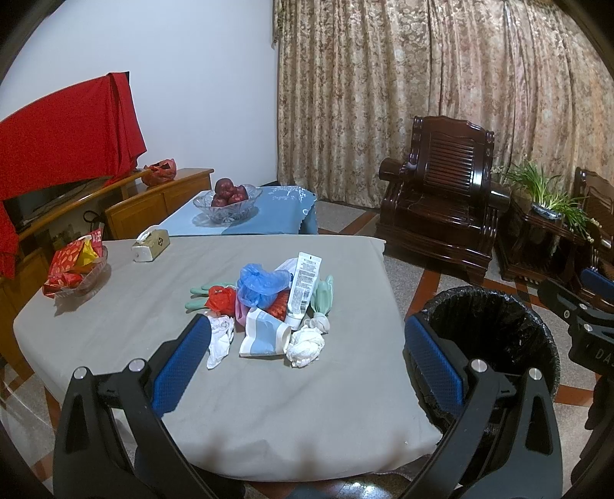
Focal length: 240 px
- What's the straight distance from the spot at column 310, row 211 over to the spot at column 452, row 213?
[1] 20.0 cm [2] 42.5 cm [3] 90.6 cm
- 3
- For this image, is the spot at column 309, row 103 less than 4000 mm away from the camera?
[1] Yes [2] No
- 1
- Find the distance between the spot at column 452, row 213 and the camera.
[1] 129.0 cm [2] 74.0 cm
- 1
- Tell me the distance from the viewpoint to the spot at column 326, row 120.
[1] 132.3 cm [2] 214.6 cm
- 2
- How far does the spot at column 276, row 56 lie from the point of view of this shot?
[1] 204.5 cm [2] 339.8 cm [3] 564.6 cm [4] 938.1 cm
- 1
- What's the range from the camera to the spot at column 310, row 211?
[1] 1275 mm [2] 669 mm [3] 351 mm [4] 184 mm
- 1
